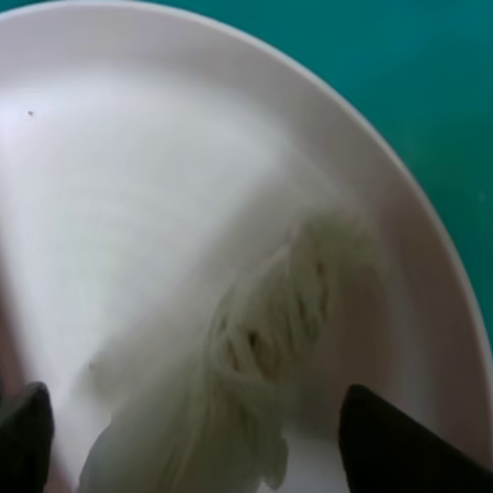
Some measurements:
horizontal and vertical fingertip correction for the teal tray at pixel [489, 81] (mm):
right by 66, then up by 63
the teal tray depth along approach from the jaw tips (mm):
33
